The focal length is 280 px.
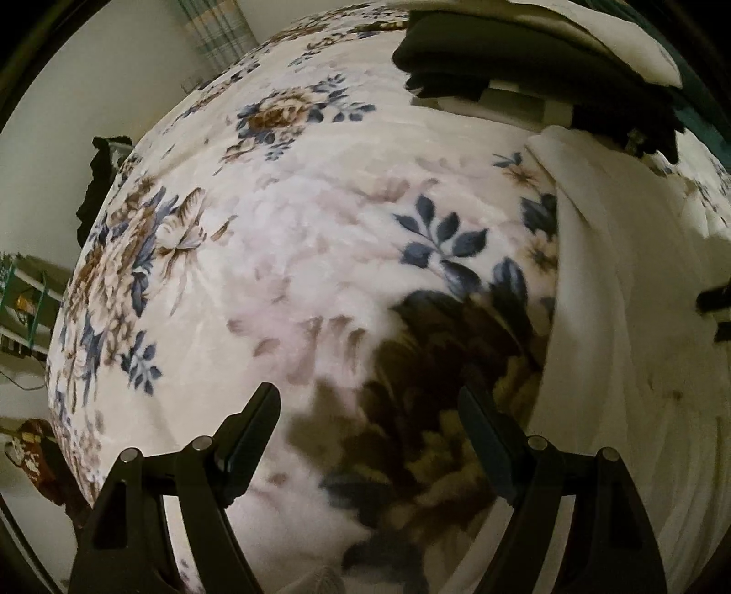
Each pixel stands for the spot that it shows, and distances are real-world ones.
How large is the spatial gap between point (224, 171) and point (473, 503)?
376 millimetres

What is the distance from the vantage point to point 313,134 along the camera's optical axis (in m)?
0.250

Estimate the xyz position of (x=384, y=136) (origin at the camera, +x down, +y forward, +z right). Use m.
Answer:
(-0.165, 0.228, 0.013)

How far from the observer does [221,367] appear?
17.4cm

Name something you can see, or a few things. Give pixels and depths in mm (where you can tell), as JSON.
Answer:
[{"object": "bare blanket", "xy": [282, 256], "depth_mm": 195}, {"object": "green shelf", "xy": [26, 298]}]

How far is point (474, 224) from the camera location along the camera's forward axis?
17.7cm

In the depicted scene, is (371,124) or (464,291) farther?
(371,124)

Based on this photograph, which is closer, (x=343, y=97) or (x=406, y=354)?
(x=406, y=354)

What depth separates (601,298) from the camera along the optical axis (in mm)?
143

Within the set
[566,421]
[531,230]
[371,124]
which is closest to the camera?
[566,421]

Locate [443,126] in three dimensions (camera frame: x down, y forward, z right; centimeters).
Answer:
(-18.0, 22.4, 7.1)

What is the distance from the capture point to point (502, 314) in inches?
6.06

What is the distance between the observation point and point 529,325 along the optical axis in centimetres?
14.8

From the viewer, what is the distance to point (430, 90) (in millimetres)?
217

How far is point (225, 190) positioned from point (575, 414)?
349mm

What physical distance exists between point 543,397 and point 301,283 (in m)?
0.166

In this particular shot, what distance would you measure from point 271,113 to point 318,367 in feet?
1.138

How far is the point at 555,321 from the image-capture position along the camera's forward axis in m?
0.144
